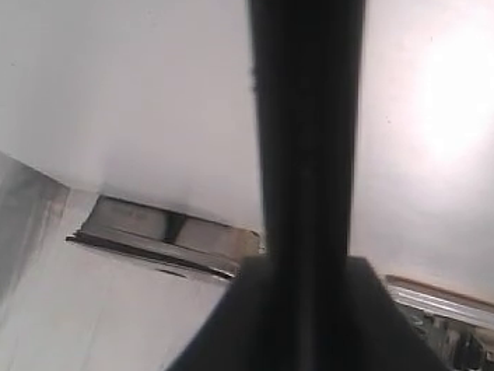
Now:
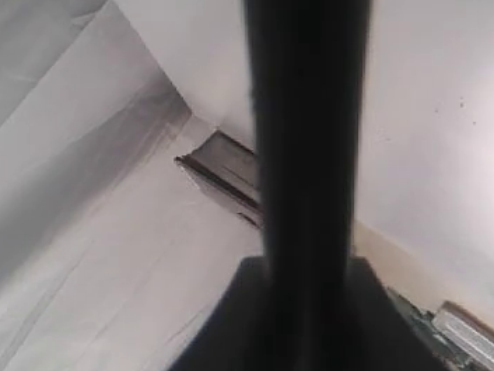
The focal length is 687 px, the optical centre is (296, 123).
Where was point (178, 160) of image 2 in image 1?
[70, 239]
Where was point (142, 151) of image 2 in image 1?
[32, 241]
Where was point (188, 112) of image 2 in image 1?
[64, 187]
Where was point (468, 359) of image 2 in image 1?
[428, 314]
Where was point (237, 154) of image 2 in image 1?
[129, 212]
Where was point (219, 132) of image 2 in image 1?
[102, 197]
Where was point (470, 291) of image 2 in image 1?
[401, 265]
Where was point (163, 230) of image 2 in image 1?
[88, 306]
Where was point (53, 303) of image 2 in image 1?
out of view
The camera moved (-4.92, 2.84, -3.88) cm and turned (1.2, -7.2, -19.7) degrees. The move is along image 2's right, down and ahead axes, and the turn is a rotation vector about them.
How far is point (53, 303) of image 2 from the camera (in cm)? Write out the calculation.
In image 1: out of view, so can't triangulate
Estimated depth ≈ 103.7 cm
